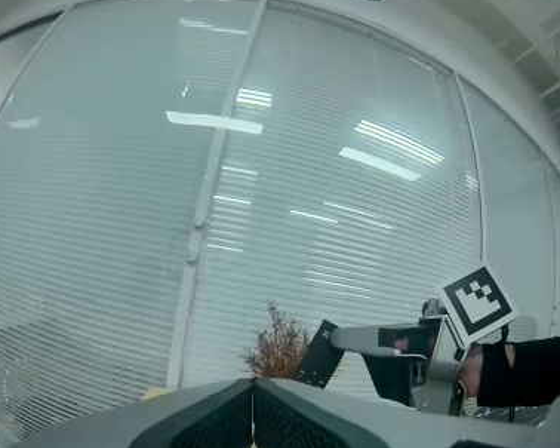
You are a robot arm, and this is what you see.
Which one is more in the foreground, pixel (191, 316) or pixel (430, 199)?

pixel (191, 316)

